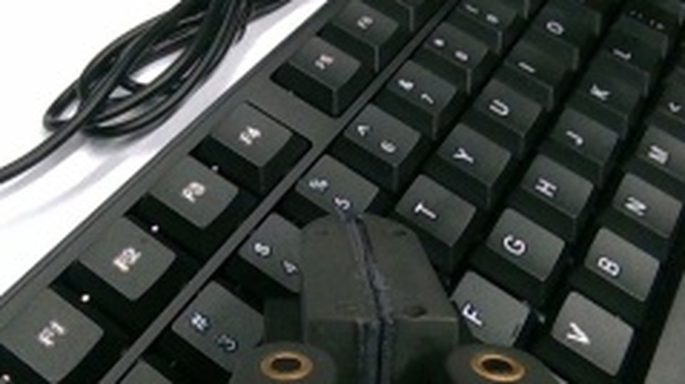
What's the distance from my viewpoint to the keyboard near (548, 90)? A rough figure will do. 16 centimetres.
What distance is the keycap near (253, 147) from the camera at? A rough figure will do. 13 centimetres.
